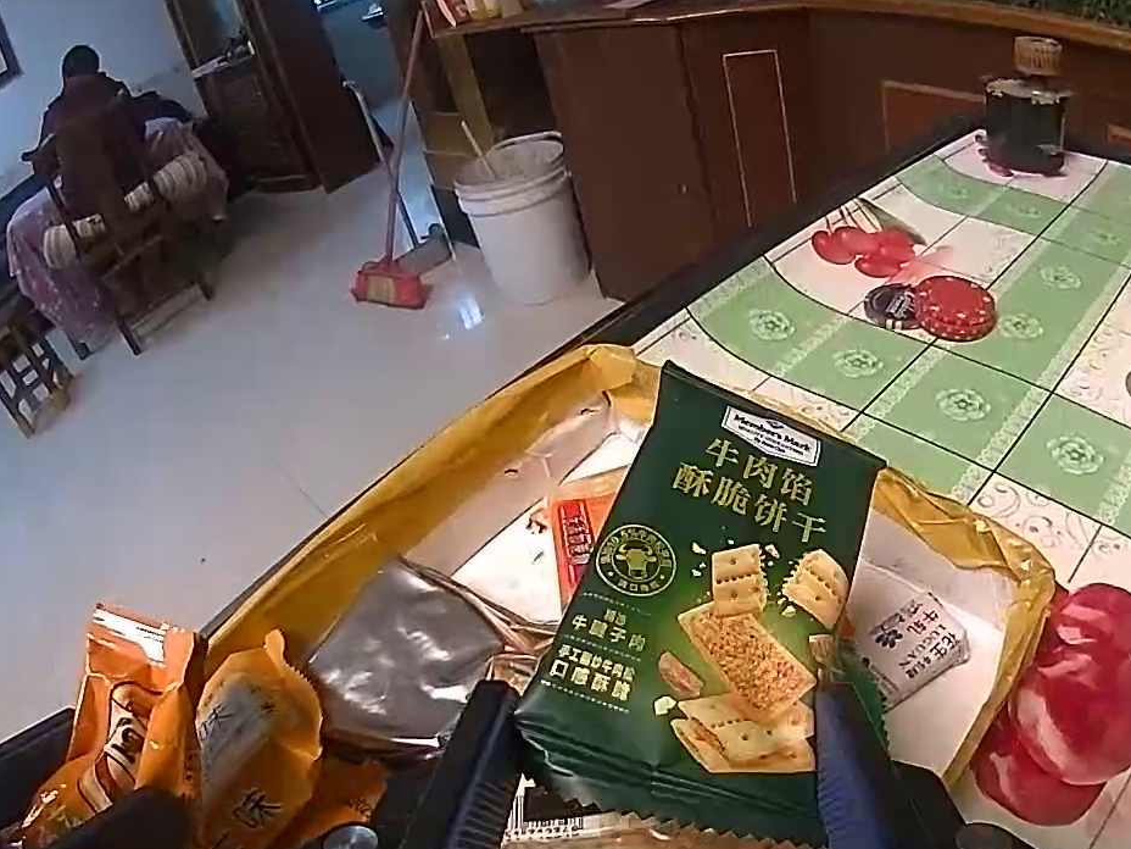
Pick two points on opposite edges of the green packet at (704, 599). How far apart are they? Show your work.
True size ≈ 4.3 cm
Opposite edges: (583, 577), (837, 623)
Size in the image = √((837 − 583)² + (623 − 577)²) = 258 px
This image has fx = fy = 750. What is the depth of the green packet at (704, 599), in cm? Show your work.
Distance from the camera = focal length × true size ÷ size in the image = 750 × 4.3 ÷ 258 = 12.5 cm
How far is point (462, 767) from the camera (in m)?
0.09
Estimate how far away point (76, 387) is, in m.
2.37
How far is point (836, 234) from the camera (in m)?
0.38
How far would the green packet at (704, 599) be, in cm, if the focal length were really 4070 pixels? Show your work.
Distance from the camera = focal length × true size ÷ size in the image = 4070 × 4.3 ÷ 258 = 67.8 cm
